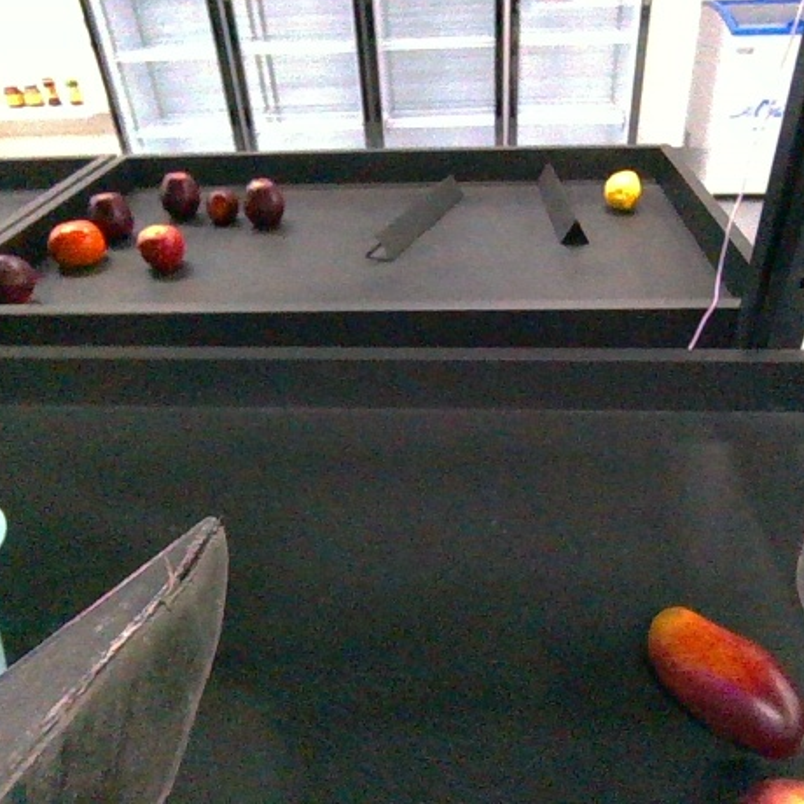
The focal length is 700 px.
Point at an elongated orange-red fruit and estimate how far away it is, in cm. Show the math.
Pixel: (729, 679)
Edge pixels: (699, 717), (758, 645)
Size in the image = sqrt((758 - 699)^2 + (717 - 645)^2) = 93 px
Actual size: about 6.5 cm
Depth = focal length * actual size / size in the image = 700 * 6.5 / 93 = 48.9 cm
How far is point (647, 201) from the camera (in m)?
1.418
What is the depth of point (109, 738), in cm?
7.1
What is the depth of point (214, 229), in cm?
132.4
